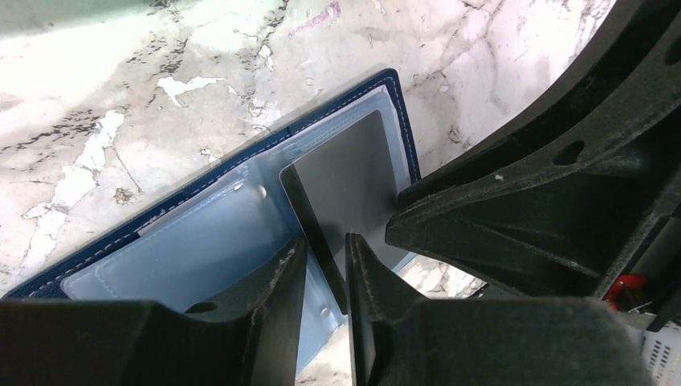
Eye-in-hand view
The surface at x=392, y=65 and the surface at x=172, y=305: which one is nearer to the camera? Return JSON.
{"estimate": "surface at x=172, y=305"}
Does the surface at x=65, y=158 lie beyond 6in of the camera? Return JSON.
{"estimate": false}
Next: the surface at x=607, y=215 or the surface at x=274, y=307, which is closer to the camera? Return JSON.
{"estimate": "surface at x=274, y=307"}
Can you tell how far the surface at x=540, y=293 is from the camera (inches)? Return JSON.
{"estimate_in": 5.2}
What distance is the surface at x=238, y=176 from the camera at (inches)? Return JSON.
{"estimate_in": 5.1}
